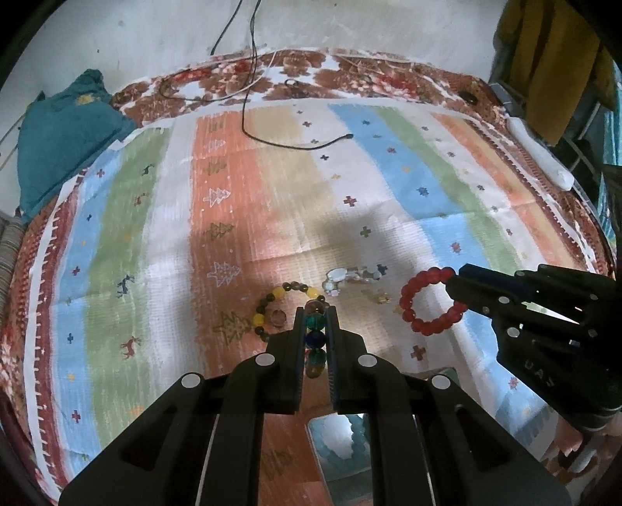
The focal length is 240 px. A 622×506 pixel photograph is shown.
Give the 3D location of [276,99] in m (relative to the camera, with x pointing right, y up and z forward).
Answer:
(-0.096, 0.394, 0.502)

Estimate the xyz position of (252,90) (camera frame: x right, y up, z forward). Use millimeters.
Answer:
(-169, 446, 515)

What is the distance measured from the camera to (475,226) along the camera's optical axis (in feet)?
1.148

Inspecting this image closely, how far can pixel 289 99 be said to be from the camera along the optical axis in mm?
504

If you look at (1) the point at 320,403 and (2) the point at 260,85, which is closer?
(1) the point at 320,403

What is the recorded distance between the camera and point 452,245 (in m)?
0.322

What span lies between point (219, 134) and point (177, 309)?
0.347 metres

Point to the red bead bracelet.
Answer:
(430, 302)

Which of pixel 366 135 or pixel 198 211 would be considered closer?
pixel 198 211

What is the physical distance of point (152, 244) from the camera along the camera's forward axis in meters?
0.270

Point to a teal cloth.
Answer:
[62,132]

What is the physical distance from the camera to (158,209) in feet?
0.990

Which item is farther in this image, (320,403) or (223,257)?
(223,257)

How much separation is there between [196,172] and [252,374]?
0.376 meters

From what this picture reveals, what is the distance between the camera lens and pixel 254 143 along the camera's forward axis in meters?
0.394

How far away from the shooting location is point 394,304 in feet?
0.886

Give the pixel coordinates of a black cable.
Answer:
[274, 144]

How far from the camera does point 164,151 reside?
1.211 feet

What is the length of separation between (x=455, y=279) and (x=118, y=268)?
0.379m

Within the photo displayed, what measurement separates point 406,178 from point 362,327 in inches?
10.80
